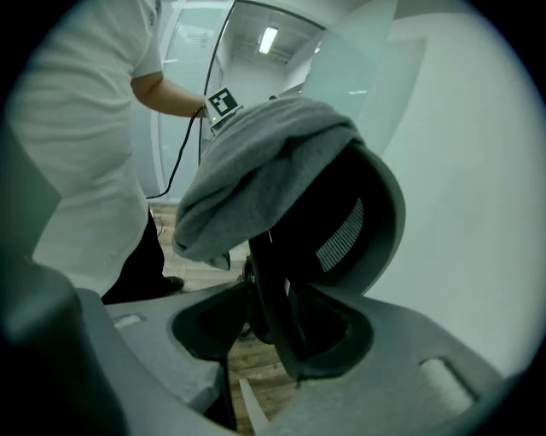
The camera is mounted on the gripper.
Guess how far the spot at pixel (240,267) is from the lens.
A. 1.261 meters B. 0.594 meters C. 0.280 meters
A
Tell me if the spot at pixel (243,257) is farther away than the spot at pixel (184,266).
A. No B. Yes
B
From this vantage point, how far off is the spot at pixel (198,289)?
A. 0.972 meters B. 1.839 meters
A
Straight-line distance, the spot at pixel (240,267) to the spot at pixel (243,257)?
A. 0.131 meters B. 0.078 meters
A
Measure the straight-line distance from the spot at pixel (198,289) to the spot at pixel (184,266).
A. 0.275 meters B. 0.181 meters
A
